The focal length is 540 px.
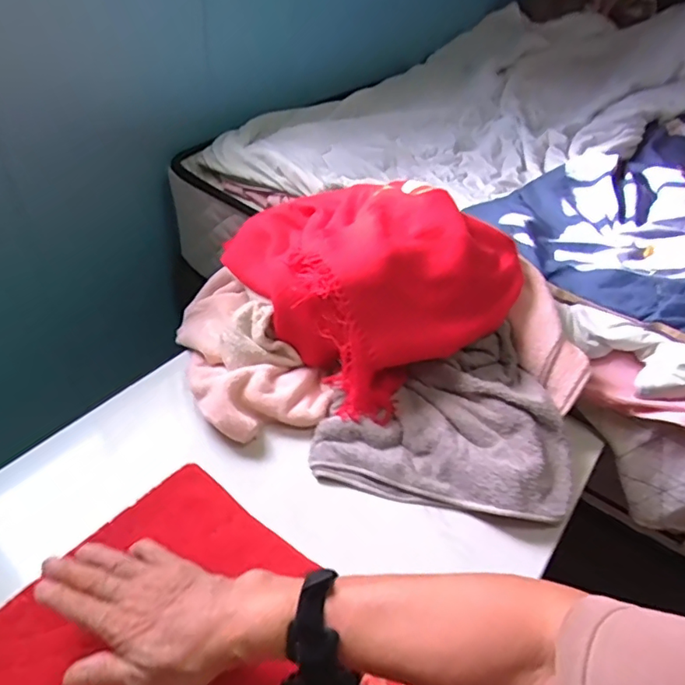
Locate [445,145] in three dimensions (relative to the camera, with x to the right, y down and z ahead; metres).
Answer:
(0.197, -0.375, 1.027)

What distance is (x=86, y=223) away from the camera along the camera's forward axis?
122.1 cm

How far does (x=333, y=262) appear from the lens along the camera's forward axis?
0.59 m

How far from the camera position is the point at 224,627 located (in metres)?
0.37

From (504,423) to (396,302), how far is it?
18.0 cm

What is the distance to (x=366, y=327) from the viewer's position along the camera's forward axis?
61.4cm

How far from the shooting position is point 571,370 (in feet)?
2.01

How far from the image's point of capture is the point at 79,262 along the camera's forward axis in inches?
49.67

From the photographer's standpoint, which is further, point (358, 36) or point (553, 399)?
point (358, 36)

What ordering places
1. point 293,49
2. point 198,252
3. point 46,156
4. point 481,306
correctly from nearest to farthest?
point 481,306 < point 198,252 < point 46,156 < point 293,49

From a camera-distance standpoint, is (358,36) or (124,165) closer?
(124,165)

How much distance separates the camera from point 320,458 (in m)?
0.59

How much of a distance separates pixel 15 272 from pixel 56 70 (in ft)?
1.51

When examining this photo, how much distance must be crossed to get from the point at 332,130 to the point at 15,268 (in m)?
0.82

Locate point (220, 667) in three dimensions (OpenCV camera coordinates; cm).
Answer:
(-8.4, 22.3, 37.0)

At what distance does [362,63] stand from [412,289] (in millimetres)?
1068

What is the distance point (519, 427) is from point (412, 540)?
16.9cm

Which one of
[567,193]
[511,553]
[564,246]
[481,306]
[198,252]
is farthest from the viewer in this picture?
[198,252]

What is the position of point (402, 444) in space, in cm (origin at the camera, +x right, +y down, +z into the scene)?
(6.8, 11.4, 60.7)

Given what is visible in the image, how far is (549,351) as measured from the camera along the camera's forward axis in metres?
0.62

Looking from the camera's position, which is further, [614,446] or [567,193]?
[567,193]

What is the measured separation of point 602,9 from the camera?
1.52m

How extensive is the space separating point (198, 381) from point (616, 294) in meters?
0.50
